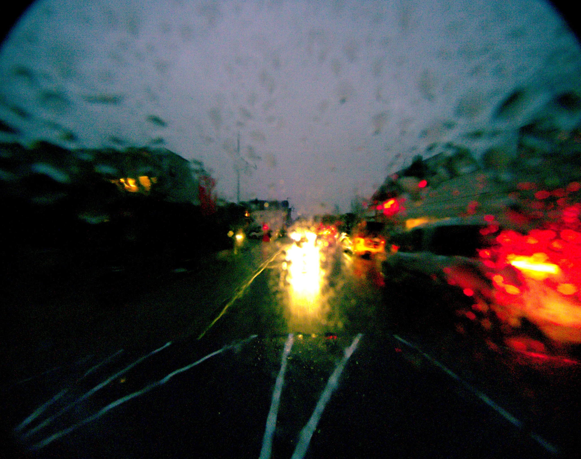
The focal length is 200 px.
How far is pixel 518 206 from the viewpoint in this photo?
9.39 metres

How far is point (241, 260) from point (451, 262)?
29.7 ft

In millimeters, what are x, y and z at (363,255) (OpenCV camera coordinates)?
(4247, 1369, 11983)

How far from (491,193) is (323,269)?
9.89 m

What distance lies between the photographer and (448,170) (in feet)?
86.4

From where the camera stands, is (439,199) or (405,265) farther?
(439,199)

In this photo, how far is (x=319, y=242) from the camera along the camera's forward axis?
2572 cm

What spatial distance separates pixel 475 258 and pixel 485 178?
36.7ft

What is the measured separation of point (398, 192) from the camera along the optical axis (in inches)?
1122

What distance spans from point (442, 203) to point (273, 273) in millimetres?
12680

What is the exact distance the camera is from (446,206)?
1278cm

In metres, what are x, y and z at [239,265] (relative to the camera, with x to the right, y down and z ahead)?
(-2.45, 1.59, 9.51)

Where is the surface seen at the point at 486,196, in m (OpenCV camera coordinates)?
(10.24, -1.87, 10.74)

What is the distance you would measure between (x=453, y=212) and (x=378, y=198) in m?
22.9

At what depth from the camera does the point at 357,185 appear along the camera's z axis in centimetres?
2433

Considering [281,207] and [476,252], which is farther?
[281,207]

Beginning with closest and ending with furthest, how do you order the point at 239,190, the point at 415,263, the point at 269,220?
the point at 415,263 < the point at 239,190 < the point at 269,220

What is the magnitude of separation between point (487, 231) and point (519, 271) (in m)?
0.71

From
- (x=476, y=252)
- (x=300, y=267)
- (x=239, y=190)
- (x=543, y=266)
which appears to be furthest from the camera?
(x=239, y=190)

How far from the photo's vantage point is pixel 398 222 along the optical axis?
69.4 ft

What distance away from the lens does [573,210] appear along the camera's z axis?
7.52 m

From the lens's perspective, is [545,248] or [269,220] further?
[269,220]

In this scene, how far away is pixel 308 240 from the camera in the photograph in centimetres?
2283
